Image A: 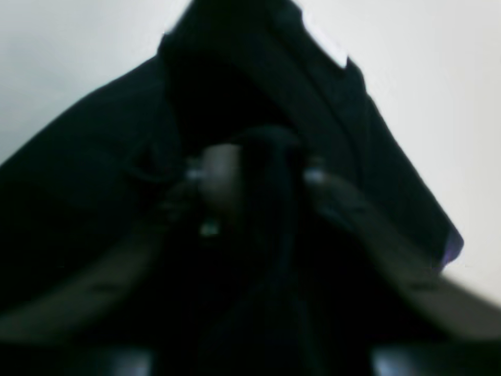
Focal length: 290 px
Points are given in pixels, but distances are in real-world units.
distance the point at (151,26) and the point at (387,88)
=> about 0.197 m
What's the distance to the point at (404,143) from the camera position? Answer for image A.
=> about 0.223 m
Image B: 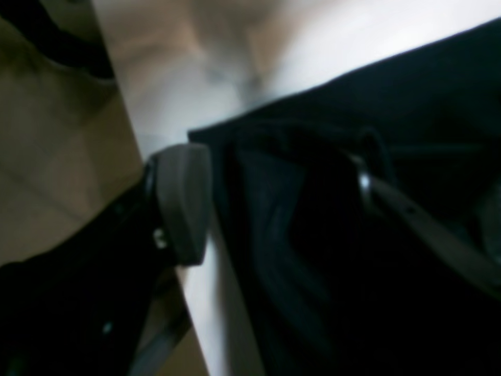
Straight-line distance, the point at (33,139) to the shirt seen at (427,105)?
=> about 1.225 m
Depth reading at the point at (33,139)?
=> about 1.022 m
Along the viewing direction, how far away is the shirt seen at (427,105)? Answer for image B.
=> about 0.130 m
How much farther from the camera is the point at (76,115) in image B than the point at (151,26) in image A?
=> 0.775 m
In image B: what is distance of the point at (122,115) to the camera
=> about 0.980 m
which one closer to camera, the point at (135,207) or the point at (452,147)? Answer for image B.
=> the point at (135,207)
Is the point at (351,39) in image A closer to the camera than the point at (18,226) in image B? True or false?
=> true
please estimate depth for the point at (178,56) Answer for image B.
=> about 0.158 m
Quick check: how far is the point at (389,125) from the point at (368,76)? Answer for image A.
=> about 0.046 m
